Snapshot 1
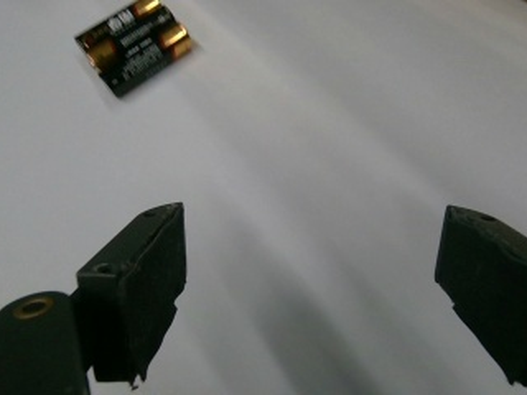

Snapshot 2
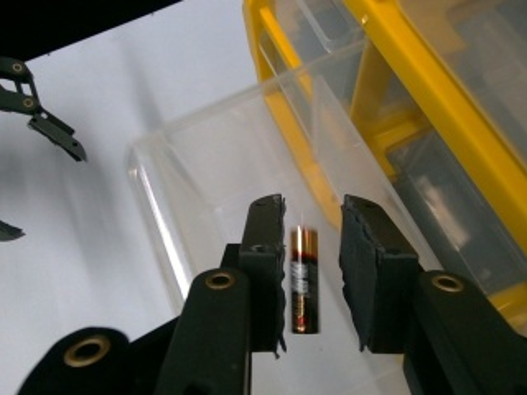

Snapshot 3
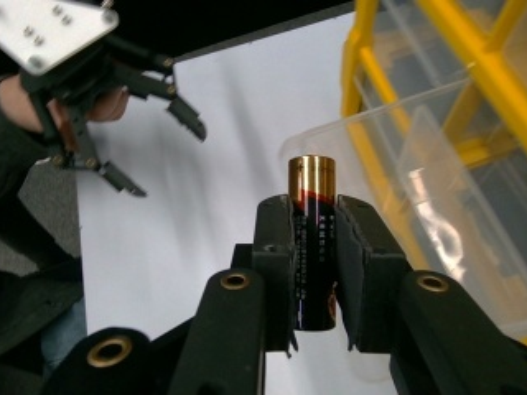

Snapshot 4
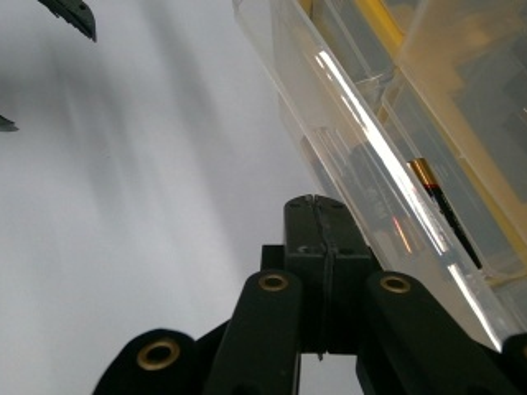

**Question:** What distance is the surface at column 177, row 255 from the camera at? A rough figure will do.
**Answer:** Approx. 275 mm

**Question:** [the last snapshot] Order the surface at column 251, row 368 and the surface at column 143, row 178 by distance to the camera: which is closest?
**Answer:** The surface at column 251, row 368

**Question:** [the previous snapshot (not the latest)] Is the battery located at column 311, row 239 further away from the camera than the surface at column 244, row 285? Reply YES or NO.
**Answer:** YES

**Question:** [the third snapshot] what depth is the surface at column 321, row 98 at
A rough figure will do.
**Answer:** Approx. 441 mm

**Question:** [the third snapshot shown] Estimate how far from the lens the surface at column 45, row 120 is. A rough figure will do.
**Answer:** Approx. 264 mm

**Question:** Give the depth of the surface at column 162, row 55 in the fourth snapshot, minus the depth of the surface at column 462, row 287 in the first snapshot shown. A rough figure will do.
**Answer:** 251 mm

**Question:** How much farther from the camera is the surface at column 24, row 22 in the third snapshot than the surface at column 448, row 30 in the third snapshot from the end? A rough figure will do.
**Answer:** 116 mm

